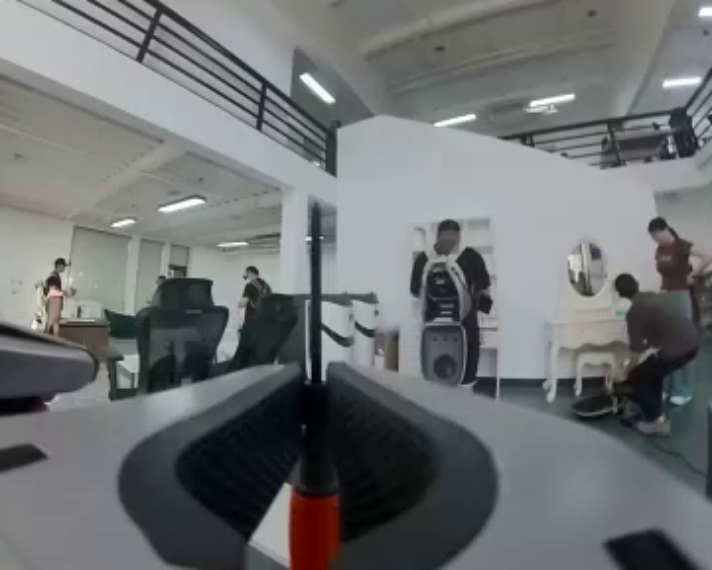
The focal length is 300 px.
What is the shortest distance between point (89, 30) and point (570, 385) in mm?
5726

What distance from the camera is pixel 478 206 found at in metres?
3.378

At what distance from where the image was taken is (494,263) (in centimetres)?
328.0

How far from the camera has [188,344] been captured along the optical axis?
143.4cm

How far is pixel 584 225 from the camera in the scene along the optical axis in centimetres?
295.5

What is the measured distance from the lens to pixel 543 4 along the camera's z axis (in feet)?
11.754

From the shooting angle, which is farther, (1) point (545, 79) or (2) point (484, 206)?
(1) point (545, 79)

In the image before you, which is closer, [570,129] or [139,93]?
[139,93]

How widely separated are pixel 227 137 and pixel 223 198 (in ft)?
5.879

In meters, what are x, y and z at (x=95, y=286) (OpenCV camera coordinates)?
(-5.363, 0.309, 4.946)

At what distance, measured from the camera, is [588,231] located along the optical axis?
9.648 feet

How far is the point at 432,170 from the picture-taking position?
3.600 m

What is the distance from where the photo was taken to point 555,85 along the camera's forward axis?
5.701 metres

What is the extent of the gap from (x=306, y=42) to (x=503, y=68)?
4.642m

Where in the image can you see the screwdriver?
(310, 501)

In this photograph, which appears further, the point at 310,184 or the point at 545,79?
the point at 545,79

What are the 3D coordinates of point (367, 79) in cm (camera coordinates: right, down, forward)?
(34.9, -426.1, 531.2)

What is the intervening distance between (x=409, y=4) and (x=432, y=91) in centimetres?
244.7
